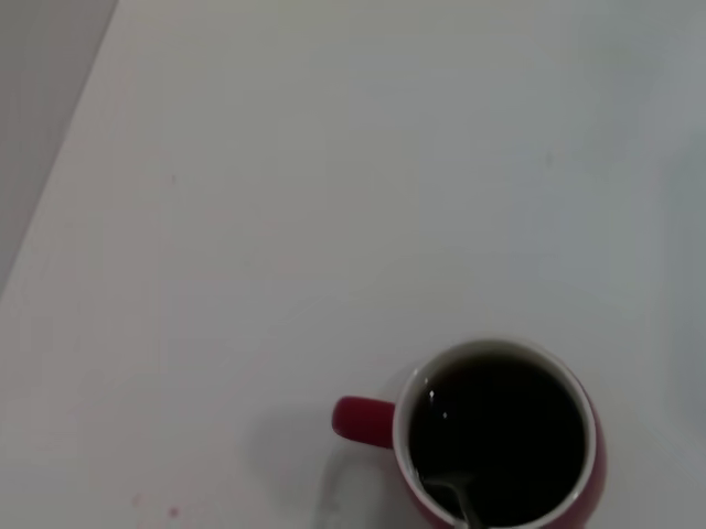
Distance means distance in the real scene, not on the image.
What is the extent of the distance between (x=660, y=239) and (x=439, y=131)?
0.147 meters

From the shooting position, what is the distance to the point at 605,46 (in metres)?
0.425

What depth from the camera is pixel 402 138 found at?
0.439 meters

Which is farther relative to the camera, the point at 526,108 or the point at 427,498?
the point at 526,108

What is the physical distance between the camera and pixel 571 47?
0.431 meters

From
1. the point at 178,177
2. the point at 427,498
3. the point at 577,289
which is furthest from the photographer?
the point at 178,177

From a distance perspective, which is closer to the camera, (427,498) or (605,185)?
(427,498)

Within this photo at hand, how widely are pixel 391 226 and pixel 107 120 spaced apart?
0.252 meters

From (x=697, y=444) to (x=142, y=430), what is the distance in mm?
306

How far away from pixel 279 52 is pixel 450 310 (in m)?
0.243

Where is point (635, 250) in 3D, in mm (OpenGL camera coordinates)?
(158, 9, -369)

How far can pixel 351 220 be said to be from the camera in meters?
0.426

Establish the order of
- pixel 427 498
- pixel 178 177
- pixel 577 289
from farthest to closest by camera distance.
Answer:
pixel 178 177
pixel 577 289
pixel 427 498

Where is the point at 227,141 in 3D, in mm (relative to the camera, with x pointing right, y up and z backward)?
(-84, 90, -480)

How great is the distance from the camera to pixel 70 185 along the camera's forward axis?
50.7cm

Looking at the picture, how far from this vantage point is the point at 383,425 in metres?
0.318

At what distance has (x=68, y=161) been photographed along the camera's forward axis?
0.517m

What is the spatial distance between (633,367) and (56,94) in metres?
0.442

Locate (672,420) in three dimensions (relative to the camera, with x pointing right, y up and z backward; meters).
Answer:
(0.159, -0.075, -0.332)

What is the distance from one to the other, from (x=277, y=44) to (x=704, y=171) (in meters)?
0.302

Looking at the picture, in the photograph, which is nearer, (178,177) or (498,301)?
(498,301)

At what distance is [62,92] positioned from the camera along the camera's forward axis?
52.0 centimetres

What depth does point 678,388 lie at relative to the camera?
33.6cm
